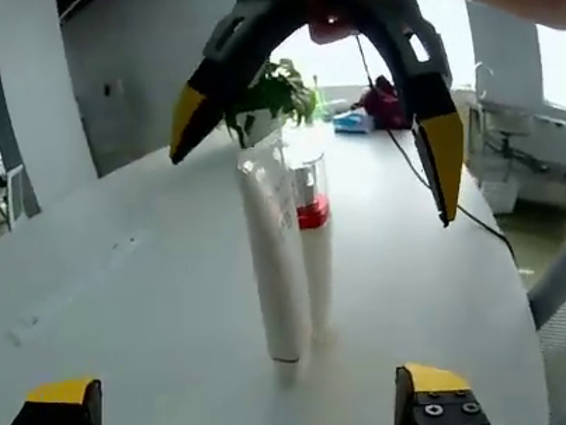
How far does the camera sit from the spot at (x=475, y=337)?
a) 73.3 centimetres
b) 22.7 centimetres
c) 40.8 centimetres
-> b
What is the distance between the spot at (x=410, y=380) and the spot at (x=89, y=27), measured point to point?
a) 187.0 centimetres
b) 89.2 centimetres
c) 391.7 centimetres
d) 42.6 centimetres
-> c
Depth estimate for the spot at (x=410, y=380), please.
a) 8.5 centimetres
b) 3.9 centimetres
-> a
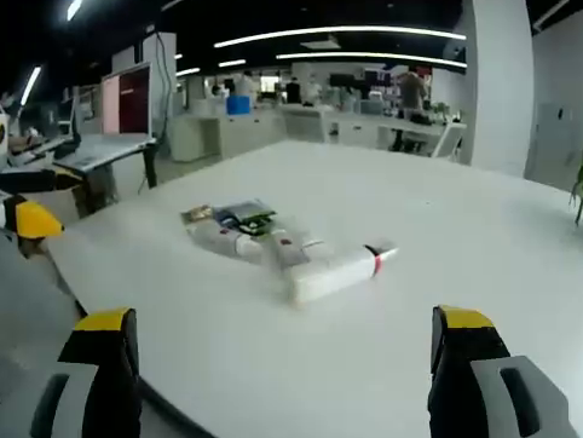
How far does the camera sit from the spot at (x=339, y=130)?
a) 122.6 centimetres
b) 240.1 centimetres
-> b
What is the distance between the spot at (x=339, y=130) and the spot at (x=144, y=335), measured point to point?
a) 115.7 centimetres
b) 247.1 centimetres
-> b
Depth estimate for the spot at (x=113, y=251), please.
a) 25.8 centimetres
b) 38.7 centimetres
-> b
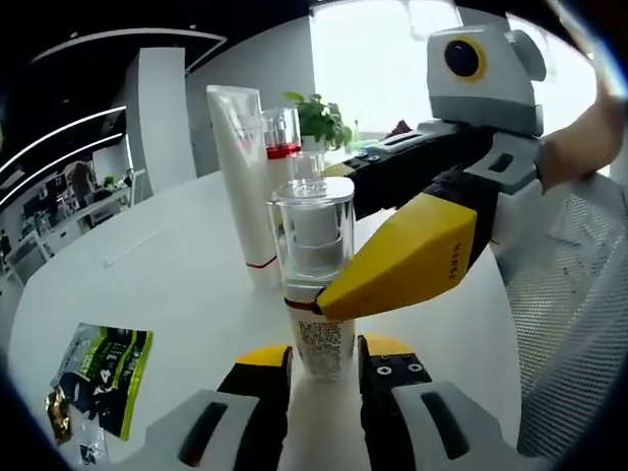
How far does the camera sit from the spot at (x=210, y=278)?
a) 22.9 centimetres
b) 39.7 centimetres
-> a
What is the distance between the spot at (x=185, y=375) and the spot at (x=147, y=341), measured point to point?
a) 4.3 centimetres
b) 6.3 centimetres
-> b
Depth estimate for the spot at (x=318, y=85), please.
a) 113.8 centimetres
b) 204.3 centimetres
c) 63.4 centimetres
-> b
